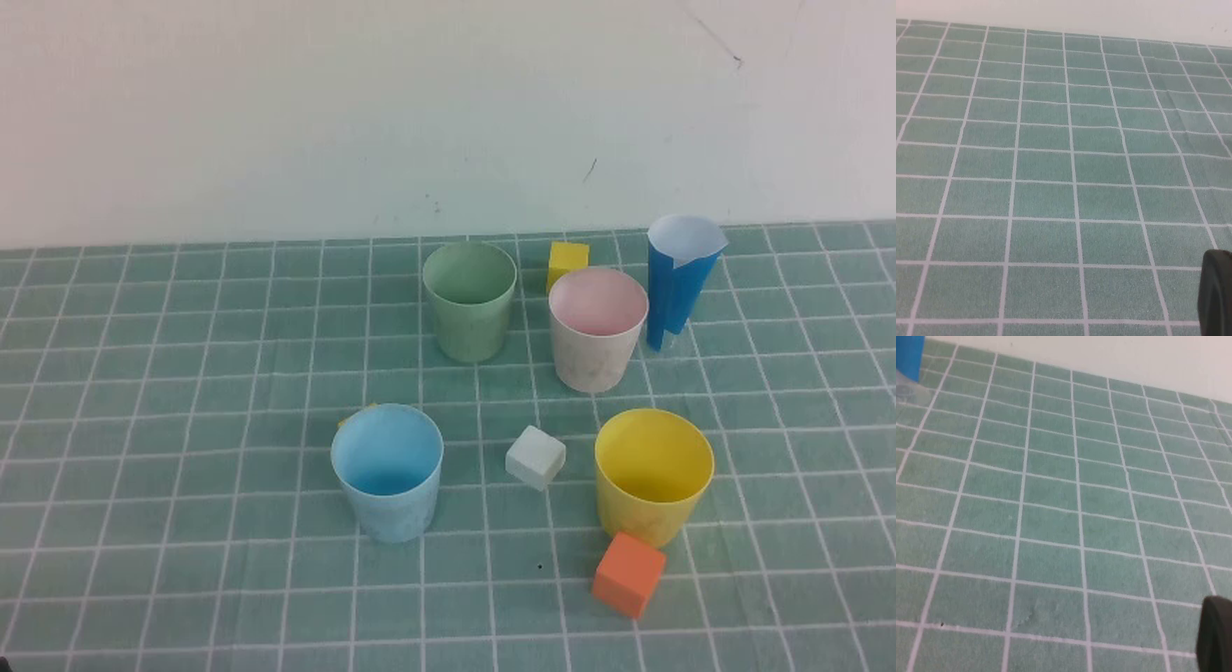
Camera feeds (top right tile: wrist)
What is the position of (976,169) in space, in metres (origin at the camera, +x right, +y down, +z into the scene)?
(-0.070, 0.001, 0.347)

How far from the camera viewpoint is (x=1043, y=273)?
272 mm

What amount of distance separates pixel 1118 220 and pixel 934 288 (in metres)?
0.13

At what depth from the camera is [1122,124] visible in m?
0.42

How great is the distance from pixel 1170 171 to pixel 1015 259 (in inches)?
6.36

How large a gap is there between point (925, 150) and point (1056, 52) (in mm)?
240

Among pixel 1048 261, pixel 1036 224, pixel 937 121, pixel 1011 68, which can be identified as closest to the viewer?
pixel 1048 261

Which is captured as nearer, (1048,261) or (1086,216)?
(1048,261)

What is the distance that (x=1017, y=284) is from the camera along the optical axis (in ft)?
0.87

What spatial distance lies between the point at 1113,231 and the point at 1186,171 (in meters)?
0.10

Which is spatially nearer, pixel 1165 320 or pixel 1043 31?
pixel 1165 320

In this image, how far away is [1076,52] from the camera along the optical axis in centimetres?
53.8

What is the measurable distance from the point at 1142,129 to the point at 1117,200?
4.32 inches

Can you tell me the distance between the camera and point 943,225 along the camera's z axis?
29.7 cm

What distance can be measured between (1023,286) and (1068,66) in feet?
1.03

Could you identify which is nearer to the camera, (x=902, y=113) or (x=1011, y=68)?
(x=902, y=113)

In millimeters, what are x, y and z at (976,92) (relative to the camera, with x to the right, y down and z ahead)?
(-89, -77, 439)

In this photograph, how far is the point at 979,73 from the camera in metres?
0.47

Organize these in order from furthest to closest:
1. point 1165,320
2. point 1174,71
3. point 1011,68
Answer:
point 1174,71 → point 1011,68 → point 1165,320

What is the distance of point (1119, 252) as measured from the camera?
291 mm

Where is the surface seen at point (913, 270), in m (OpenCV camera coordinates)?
(-0.092, 0.063, 0.266)

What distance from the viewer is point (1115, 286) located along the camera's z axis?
26.9cm

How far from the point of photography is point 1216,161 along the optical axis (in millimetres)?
382
